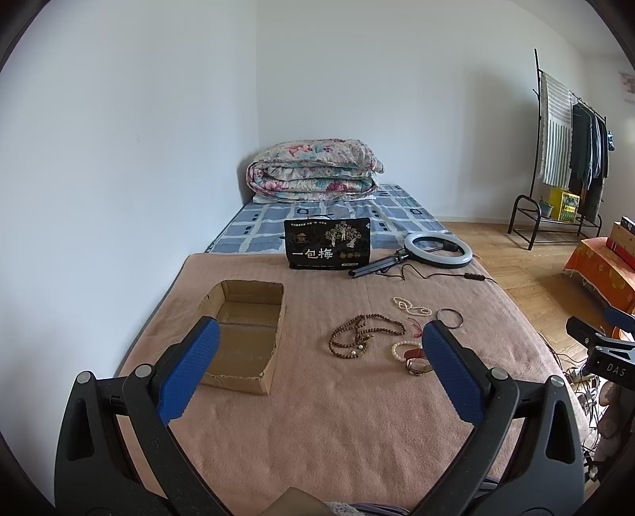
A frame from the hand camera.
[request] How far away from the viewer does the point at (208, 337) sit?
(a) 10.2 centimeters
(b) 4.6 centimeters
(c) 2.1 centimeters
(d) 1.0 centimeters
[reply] a
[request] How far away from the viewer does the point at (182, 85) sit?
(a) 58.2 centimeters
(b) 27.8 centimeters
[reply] a
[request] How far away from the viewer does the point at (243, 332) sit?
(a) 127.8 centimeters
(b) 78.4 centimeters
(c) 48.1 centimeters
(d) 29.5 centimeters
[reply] c
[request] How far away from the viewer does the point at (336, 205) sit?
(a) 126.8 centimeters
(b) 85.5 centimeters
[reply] a
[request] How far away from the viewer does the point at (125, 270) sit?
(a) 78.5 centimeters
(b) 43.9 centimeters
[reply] b
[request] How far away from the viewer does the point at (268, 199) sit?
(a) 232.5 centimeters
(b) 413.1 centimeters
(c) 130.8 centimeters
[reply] c
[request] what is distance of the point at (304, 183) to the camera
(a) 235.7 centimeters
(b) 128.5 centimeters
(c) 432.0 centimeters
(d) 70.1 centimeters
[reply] b
